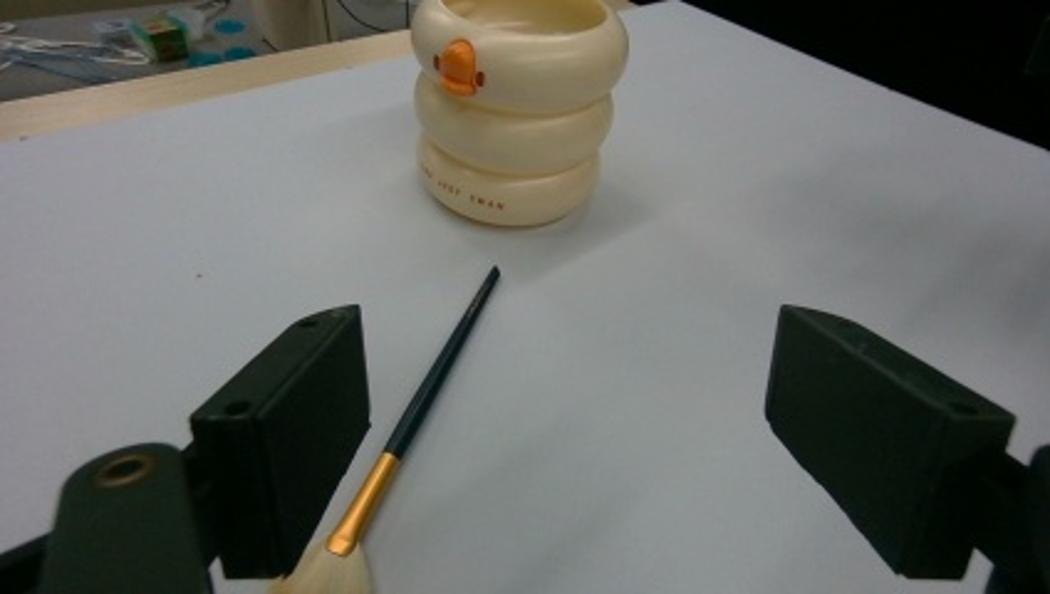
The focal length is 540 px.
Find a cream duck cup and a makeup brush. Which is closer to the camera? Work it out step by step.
Cream duck cup: at (523, 58), depth ~ 21.6 cm
Makeup brush: at (333, 565), depth ~ 15.9 cm
Comparison: 15.9 < 21.6
Closer to the camera: makeup brush
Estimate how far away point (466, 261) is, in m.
0.264
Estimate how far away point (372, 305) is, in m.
0.236
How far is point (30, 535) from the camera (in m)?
0.156
